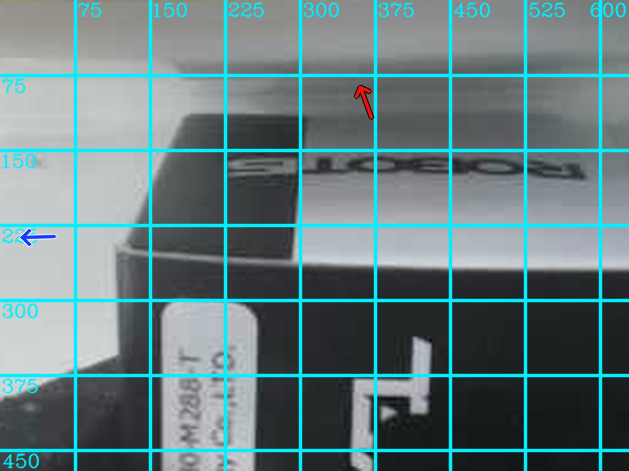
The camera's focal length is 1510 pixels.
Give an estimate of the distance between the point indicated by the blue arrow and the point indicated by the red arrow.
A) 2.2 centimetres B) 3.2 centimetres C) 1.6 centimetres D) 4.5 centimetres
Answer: D) 4.5 centimetres
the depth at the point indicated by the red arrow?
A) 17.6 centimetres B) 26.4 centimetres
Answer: A) 17.6 centimetres
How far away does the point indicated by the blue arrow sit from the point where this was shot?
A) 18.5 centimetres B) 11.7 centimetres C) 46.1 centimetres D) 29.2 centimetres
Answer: A) 18.5 centimetres
